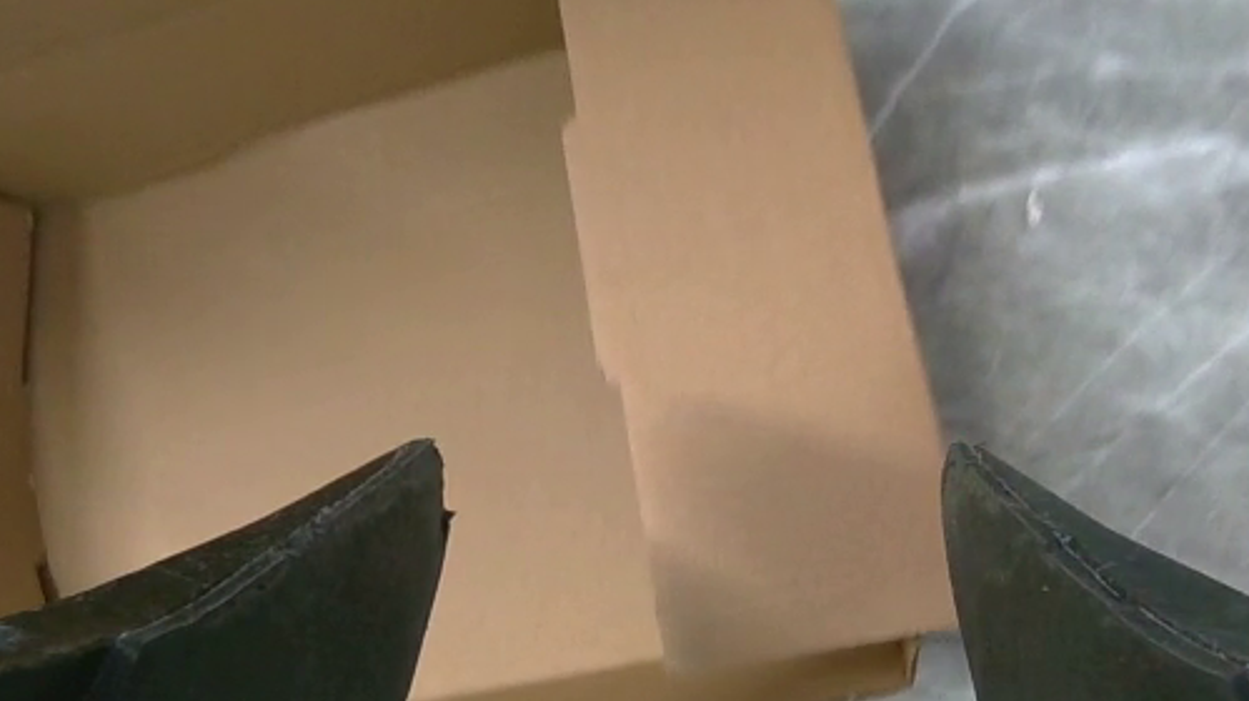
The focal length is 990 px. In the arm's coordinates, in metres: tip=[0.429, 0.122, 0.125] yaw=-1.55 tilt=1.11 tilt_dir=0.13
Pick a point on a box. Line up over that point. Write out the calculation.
Box: pixel (336, 138)
Going straight down, the gripper lands at: (745, 488)
Gap right in the picture ≈ -0.145 m
Gap up in the picture ≈ 0.115 m
Picture right, in the arm's axes = (cos(yaw), sin(yaw)) = (cos(-1.55), sin(-1.55)) = (0.021, -1.000)
Picture up, in the arm's axes = (-sin(yaw), cos(yaw)) = (1.000, 0.021)
Move = gap right × picture right + gap up × picture up = -0.145 × (0.021, -1.000) + 0.115 × (1.000, 0.021) = (0.112, 0.147) m
Goal = tip + move = (0.429, 0.122) + (0.112, 0.147) = (0.541, 0.269) m
Distance to move = √(0.112² + 0.147²) = 0.185 m
Lined up to begin with (within 0.02 m)? 0.185 ≥ 0.02, so no
